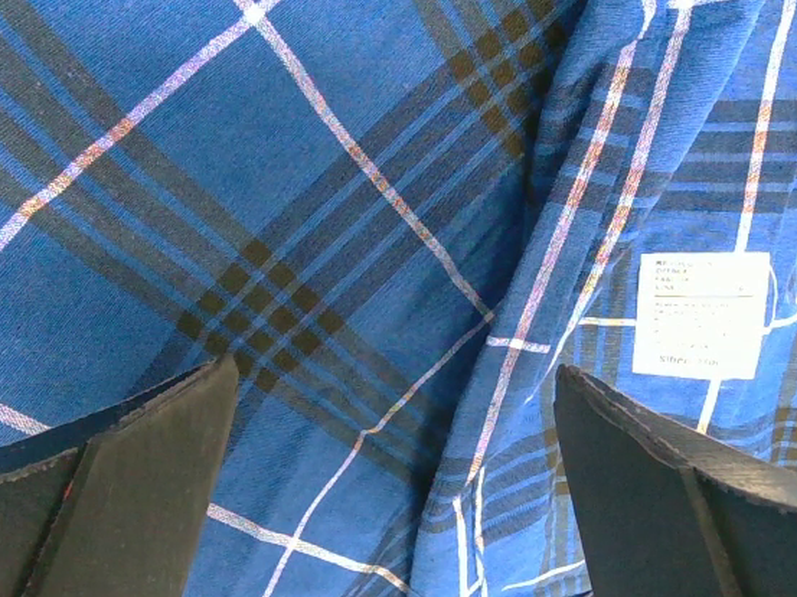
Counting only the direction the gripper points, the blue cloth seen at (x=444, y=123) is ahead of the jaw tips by 5.7 centimetres.
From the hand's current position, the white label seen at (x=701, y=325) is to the right.
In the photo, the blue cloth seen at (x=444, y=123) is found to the right of the gripper.
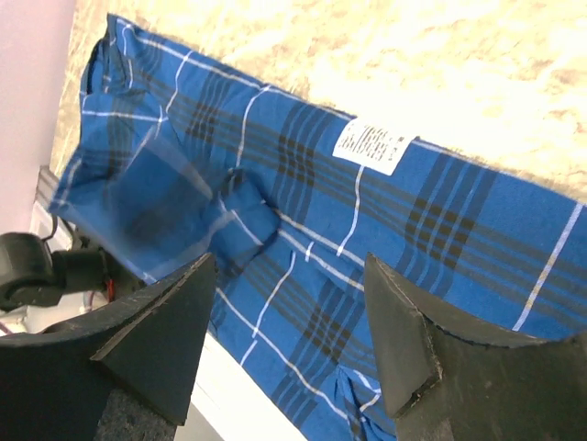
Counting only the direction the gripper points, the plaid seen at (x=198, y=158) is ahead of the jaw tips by 20.1 centimetres.
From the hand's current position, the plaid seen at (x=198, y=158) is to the left.
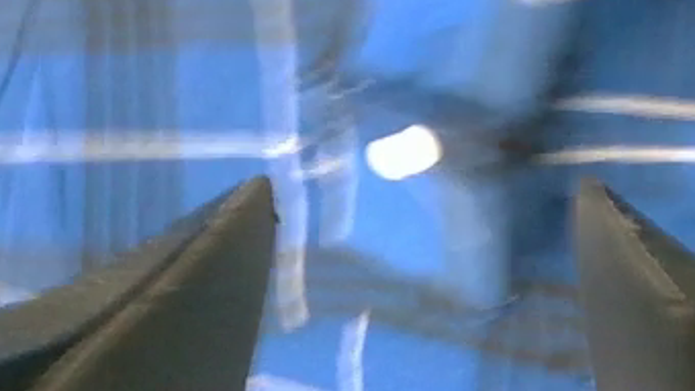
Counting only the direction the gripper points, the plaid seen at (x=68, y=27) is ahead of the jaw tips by 12.5 centimetres.
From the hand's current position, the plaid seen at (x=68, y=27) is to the left.
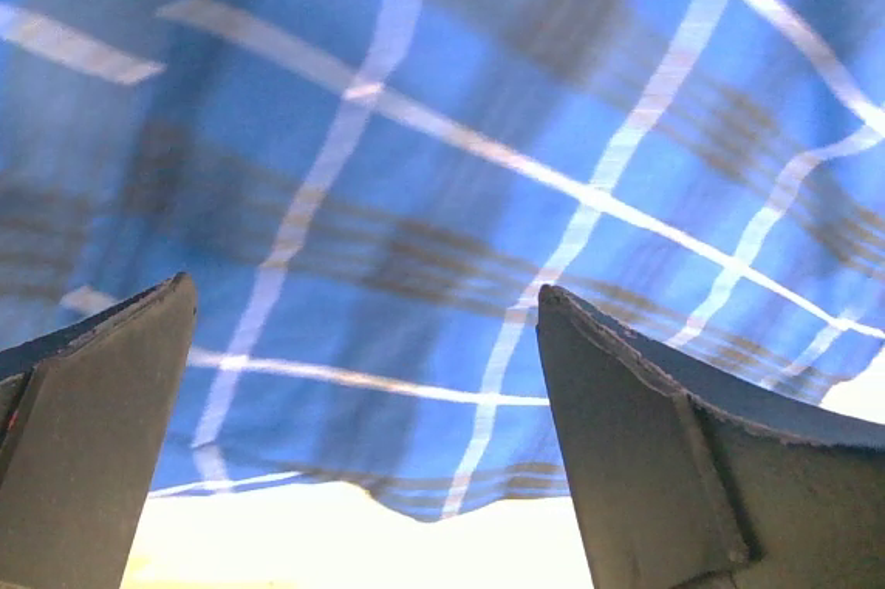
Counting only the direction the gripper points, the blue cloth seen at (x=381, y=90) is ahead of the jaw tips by 8.1 centimetres.
